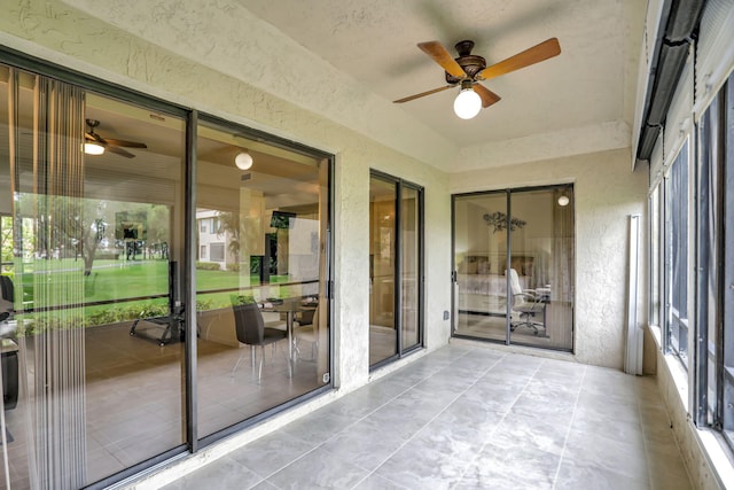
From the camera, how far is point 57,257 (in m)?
1.85

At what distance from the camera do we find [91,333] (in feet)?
6.84

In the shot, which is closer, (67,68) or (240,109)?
(67,68)

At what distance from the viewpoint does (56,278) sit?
1833 millimetres

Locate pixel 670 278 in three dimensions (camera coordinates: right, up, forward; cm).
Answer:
(293, -32, 343)

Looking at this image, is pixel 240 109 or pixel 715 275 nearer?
pixel 715 275

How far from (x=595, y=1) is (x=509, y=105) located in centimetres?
161

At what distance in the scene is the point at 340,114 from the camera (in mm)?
3438

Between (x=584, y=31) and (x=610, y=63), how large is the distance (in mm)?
640

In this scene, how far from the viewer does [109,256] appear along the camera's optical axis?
7.30 ft

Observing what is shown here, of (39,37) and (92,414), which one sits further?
(92,414)

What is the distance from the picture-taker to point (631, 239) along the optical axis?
4277 millimetres

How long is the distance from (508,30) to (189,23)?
2182 mm

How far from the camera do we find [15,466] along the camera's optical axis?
1696mm

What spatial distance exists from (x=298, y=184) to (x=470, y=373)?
2.93m

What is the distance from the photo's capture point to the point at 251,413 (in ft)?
9.41

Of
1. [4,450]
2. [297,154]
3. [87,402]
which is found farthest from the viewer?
[297,154]

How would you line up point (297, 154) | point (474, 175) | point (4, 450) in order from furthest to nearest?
point (474, 175)
point (297, 154)
point (4, 450)

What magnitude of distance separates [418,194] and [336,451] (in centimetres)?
348

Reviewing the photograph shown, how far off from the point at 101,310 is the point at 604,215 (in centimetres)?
522

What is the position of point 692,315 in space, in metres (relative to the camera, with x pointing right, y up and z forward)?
(1.89, -0.41, 2.07)

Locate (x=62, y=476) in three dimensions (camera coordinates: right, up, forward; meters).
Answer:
(-1.58, -1.20, 1.84)

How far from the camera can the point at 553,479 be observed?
2.24m
